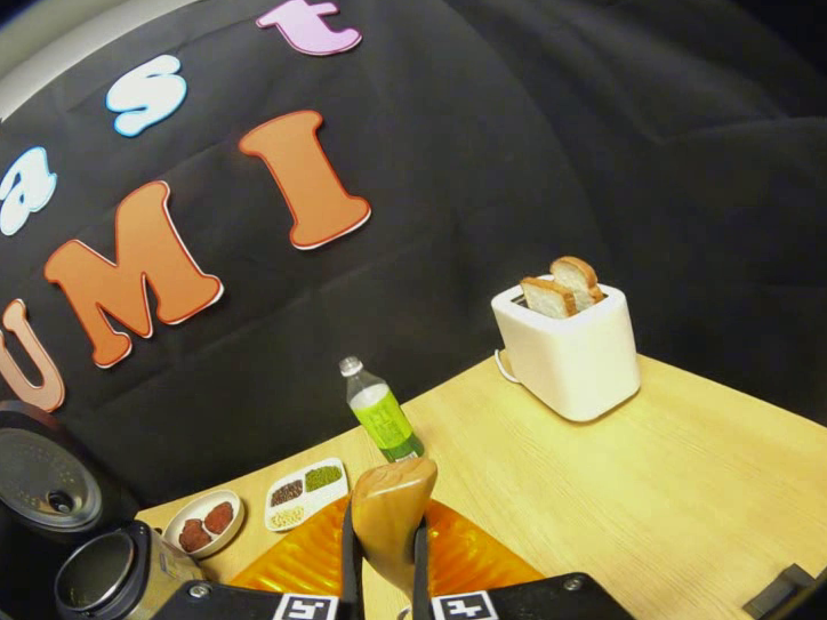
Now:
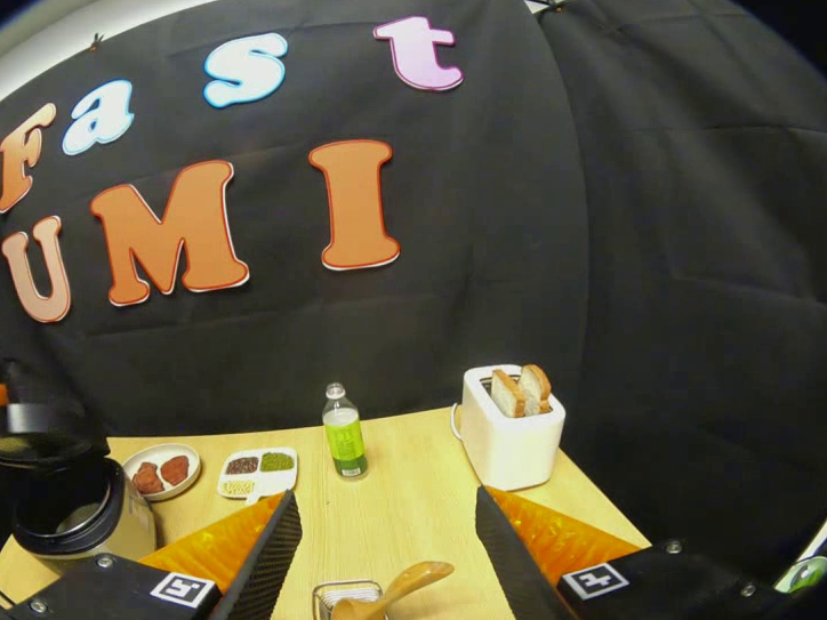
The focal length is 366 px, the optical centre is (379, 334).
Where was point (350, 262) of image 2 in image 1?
[322, 235]
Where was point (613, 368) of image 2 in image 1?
[645, 263]
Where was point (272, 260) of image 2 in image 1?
[241, 263]
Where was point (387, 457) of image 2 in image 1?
[443, 430]
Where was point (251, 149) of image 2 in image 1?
[179, 160]
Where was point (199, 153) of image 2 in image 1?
[130, 184]
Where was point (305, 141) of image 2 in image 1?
[230, 135]
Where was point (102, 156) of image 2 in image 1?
[39, 224]
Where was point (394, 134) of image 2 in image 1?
[316, 100]
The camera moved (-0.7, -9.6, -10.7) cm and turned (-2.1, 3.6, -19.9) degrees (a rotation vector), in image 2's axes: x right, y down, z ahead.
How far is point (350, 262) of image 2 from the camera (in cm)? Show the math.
In image 1: (322, 235)
Lens distortion: too large to triangulate
Depth ≈ 76.0 cm
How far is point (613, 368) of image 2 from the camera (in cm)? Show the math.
In image 1: (645, 263)
Lens distortion: too large to triangulate
Depth ≈ 79.4 cm
